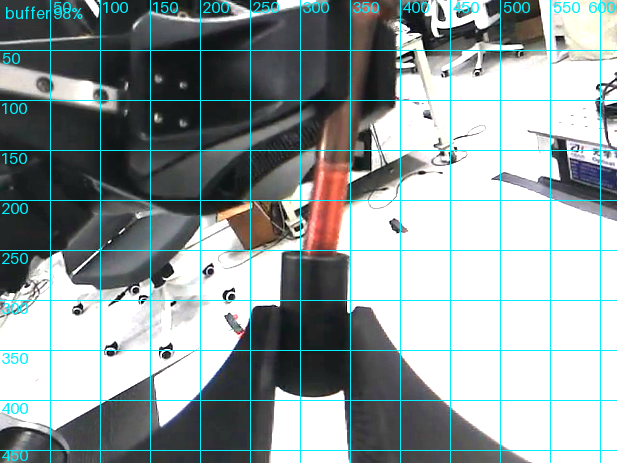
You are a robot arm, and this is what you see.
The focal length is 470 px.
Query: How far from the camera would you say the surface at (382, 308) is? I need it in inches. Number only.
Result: 23.3
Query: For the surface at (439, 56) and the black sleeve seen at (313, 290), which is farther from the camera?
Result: surface at (439, 56)
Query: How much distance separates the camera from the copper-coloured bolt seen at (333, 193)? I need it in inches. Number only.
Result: 4.5
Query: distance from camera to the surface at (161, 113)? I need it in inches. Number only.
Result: 5.2
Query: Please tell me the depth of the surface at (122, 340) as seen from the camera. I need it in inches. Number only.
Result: 84.9
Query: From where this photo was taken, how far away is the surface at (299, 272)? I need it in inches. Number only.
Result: 4.7
